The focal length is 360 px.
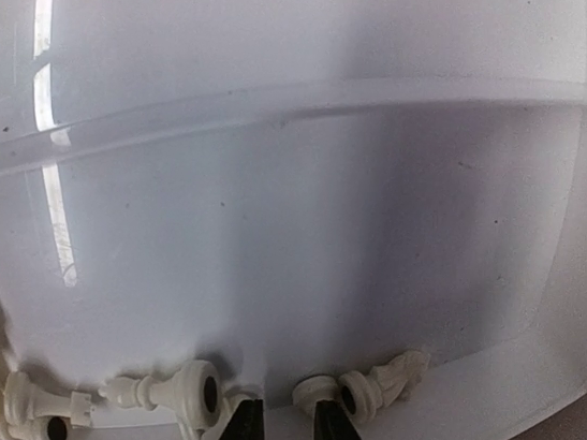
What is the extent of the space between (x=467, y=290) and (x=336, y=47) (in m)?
0.084

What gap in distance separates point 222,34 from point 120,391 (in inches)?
3.84

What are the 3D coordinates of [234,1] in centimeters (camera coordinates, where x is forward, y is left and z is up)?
(6.1, 1.1, 4.2)

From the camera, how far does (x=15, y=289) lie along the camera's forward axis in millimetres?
76

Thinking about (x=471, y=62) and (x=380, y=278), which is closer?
(x=471, y=62)

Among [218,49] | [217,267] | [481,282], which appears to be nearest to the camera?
[218,49]

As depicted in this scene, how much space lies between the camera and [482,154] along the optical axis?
0.087 metres

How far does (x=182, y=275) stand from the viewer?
0.084 m

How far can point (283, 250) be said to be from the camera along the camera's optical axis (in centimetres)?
8.7

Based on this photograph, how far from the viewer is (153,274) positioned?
8.2cm

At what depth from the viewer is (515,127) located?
86mm

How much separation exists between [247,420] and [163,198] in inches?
2.23

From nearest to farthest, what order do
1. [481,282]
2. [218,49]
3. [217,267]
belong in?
[218,49] < [217,267] < [481,282]

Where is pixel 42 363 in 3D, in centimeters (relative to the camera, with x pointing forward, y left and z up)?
(8.7, 7.6, -4.4)

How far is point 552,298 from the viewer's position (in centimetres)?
11.5

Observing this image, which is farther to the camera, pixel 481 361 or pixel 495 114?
pixel 481 361

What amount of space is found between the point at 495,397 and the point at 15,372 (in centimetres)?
15.9

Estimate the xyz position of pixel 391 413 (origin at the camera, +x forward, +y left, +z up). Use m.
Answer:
(0.107, -0.033, -0.064)

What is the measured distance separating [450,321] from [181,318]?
0.279ft

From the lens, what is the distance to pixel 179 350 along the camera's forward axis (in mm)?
94

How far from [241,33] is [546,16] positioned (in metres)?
0.084

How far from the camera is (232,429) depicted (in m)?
0.075

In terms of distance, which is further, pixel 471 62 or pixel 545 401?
pixel 545 401
